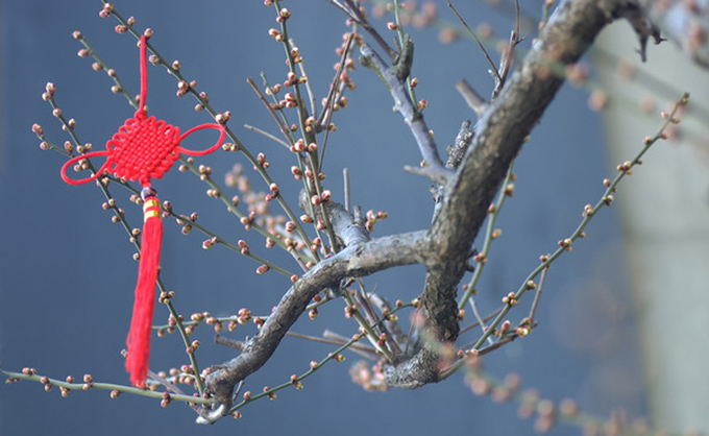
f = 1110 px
The estimate for the length of the chinese knot tassel is 5 inches.
A grasp on the red chinese knot requires a jaw opening of about 4 inches.
Taking its longest dimension, the red chinese knot measures about 9 inches.
